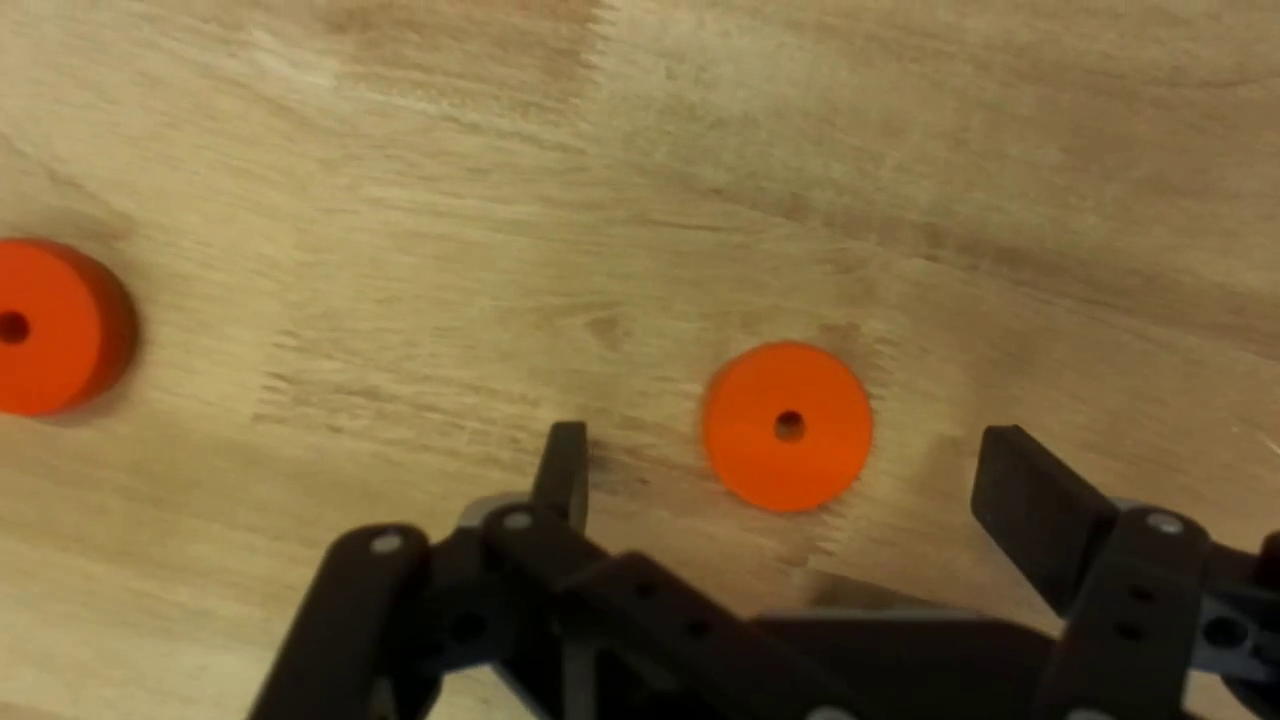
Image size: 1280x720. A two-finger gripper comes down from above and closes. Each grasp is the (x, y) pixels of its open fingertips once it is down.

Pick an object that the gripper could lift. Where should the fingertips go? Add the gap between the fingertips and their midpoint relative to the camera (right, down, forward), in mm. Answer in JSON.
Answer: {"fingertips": [[698, 520], [865, 322]], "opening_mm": 59, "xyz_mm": [31, 13, 166]}

